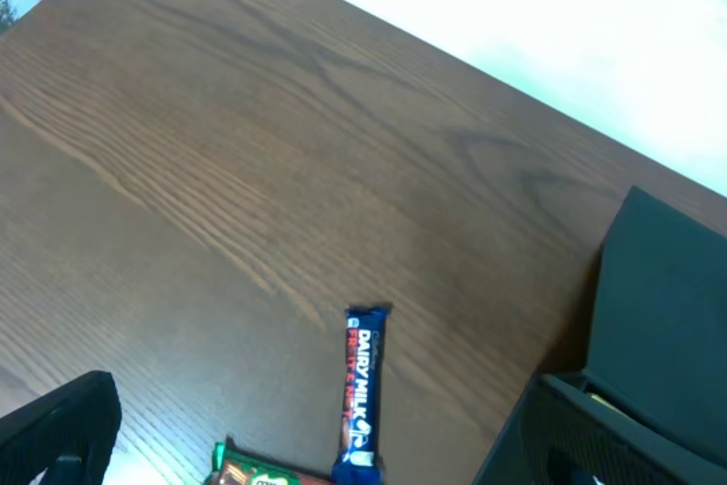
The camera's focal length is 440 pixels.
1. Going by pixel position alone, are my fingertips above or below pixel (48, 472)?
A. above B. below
A.
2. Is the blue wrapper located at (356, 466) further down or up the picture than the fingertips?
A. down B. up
A.
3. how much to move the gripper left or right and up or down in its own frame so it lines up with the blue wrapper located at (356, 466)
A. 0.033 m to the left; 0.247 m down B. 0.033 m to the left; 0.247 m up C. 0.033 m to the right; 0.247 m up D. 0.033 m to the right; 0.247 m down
D.
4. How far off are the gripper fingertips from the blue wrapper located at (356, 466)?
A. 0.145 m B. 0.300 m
B.
